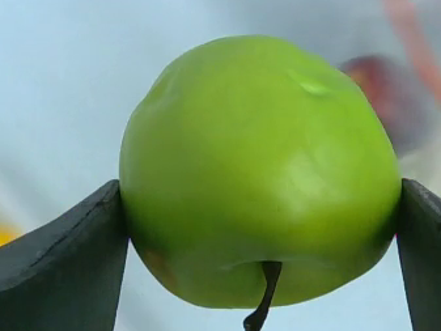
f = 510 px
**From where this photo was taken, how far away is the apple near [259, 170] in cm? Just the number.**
10.9

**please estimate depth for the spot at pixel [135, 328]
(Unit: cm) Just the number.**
45.8

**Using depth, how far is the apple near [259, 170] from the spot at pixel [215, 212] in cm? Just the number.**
1.3

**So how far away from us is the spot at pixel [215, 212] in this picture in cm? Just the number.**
11.2

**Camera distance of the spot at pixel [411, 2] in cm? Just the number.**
47.5

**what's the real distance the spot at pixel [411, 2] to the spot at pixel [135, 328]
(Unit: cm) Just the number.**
39.6

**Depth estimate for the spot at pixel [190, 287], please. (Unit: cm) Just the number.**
13.2

